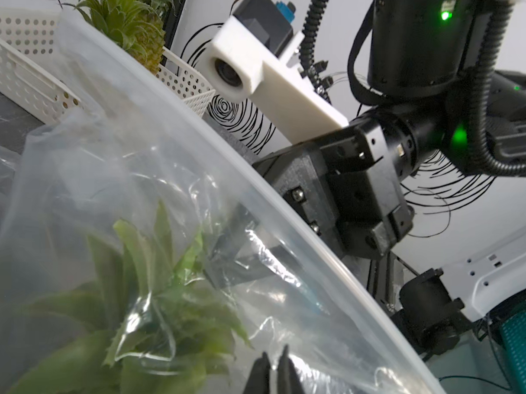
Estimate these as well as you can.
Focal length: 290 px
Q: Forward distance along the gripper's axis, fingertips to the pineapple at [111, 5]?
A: Around 0.365 metres forward.
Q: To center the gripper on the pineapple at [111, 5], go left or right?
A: I'd say left.
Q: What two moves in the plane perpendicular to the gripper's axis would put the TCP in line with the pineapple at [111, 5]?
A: Shift 0.199 metres left and 0.134 metres up.
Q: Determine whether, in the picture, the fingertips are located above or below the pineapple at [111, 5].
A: In the picture, the fingertips are below the pineapple at [111, 5].
